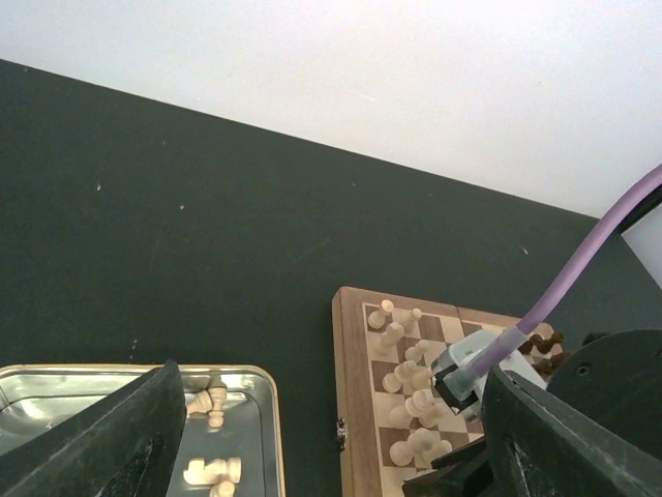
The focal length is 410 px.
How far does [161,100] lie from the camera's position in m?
0.59

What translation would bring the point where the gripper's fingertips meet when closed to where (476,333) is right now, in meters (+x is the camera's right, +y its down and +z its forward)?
(0.082, 0.014, 0.137)

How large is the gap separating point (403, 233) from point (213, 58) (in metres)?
0.36

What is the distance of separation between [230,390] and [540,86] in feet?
2.06

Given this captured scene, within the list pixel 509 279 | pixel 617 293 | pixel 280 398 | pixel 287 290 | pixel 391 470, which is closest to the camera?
pixel 391 470

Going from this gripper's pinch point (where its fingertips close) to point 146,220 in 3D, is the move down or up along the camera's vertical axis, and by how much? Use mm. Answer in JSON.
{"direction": "up", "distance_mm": 66}

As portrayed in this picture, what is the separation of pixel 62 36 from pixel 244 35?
0.23m

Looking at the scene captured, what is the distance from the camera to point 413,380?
0.38 metres

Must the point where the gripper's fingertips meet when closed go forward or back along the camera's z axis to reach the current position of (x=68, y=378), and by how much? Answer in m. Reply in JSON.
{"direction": "forward", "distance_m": 0.179}

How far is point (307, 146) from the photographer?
2.020ft

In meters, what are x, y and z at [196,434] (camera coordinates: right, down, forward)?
(-0.104, 0.140, 0.308)

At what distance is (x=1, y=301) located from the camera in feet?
1.05

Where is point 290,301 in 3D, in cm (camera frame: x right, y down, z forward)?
(-4.3, 5.2, 42.1)

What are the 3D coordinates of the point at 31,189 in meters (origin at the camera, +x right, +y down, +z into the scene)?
(-0.297, -0.061, 0.396)

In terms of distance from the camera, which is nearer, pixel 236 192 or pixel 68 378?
pixel 68 378

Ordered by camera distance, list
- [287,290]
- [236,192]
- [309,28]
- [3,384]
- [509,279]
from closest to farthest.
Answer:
1. [3,384]
2. [287,290]
3. [236,192]
4. [309,28]
5. [509,279]

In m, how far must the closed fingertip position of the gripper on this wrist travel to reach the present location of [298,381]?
0.29

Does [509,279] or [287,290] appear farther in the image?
[509,279]

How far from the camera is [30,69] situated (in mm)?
512

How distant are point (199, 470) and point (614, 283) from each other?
2.323ft

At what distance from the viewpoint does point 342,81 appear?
0.59 meters

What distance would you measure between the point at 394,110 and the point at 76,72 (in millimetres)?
461

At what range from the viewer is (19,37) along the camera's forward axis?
1.699ft

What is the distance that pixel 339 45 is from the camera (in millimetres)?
554

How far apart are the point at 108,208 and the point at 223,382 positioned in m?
0.23

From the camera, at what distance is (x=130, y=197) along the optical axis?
17.10 inches

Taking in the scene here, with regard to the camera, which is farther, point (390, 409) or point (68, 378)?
point (390, 409)
